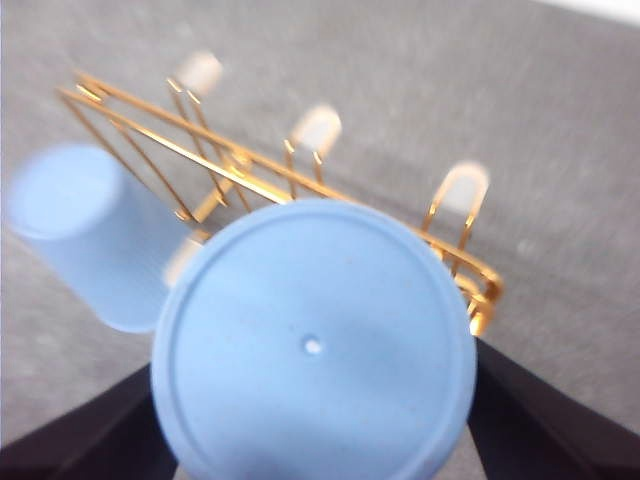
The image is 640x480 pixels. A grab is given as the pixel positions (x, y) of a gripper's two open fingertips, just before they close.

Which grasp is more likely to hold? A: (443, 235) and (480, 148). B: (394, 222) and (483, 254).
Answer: A

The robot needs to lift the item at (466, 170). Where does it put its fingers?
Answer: [[427, 186], [493, 211]]

